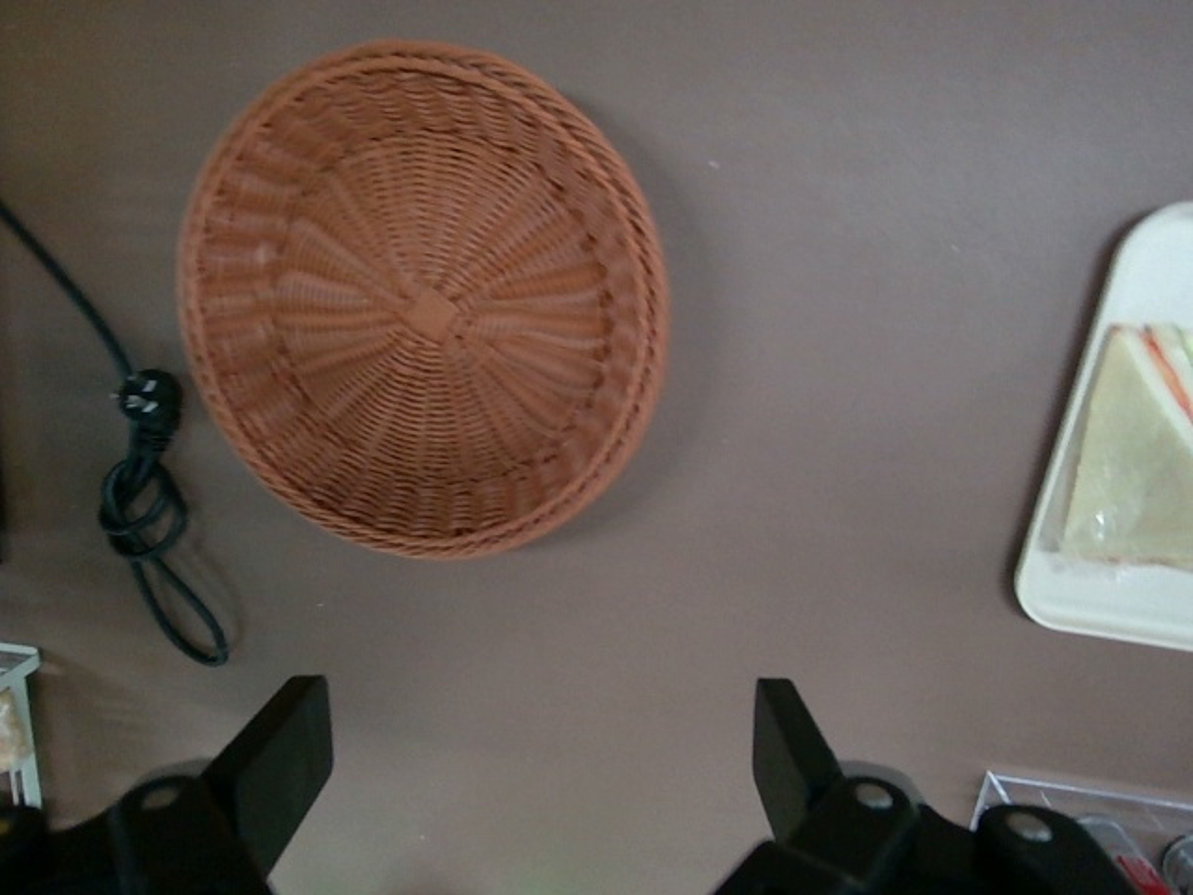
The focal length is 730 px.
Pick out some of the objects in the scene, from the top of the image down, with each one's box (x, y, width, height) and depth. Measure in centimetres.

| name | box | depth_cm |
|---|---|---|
| brown wicker basket | [179, 41, 490, 517] | 44.6 |
| black power cord | [0, 200, 229, 466] | 52.7 |
| white plastic tray | [1016, 203, 177, 448] | 41.6 |
| wrapped sandwich | [1061, 324, 132, 245] | 44.8 |
| clear plastic container | [971, 772, 222, 99] | 50.8 |

